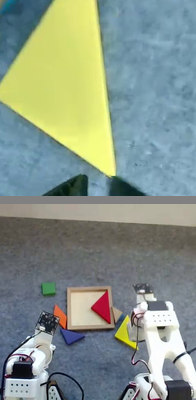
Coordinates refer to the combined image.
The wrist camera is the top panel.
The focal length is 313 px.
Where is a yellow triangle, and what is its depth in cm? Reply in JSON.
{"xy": [66, 92], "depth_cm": 13.8}
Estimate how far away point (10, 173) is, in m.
0.168
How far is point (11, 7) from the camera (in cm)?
13.0
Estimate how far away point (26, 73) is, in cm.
13.5
